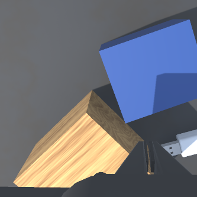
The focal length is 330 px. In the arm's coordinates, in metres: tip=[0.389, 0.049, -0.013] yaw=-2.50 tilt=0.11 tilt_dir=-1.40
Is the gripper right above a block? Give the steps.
Block: pixel (155, 68)
Where the gripper would land: (136, 106)
Error right in the picture ~ 0.006 m
Error up in the picture ~ 0.032 m
Picture right, in the arm's axes = (cos(yaw), sin(yaw)) = (cos(-2.50), sin(-2.50)) = (-0.801, -0.598)
Picture up, in the arm's axes = (-sin(yaw), cos(yaw)) = (0.598, -0.801)
Move = error right * picture right + error up * picture up = 0.006 * (-0.801, -0.598) + 0.032 * (0.598, -0.801) = (0.014, -0.029) m
New position = tip + move = (0.389, 0.049) + (0.014, -0.029) = (0.403, 0.020) m
Length of the move = sqrt(0.014**2 + (-0.029)**2) = 0.032 m
Lined up (within 0.02 m)? 0.032 >= 0.02, so no
